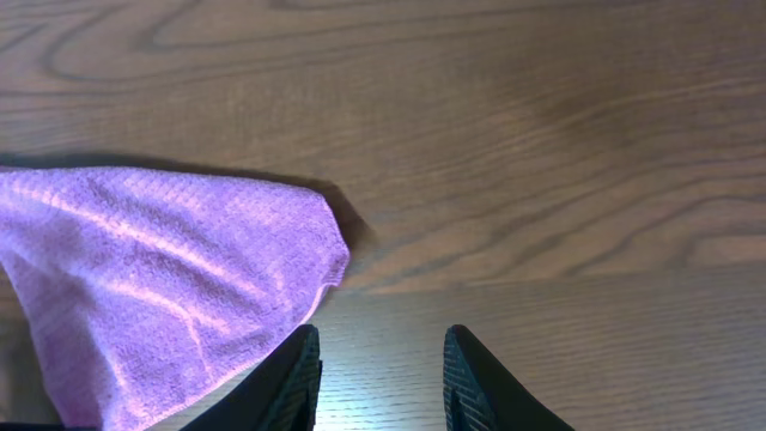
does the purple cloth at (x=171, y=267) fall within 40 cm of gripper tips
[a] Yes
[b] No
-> [a]
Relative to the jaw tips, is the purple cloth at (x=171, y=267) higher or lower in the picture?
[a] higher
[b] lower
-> [a]
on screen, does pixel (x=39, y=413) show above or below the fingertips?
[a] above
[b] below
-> [b]
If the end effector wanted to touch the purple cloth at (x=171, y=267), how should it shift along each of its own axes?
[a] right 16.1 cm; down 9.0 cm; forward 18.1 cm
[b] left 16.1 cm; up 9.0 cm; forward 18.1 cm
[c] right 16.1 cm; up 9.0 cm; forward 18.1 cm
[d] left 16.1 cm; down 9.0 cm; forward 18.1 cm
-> [d]
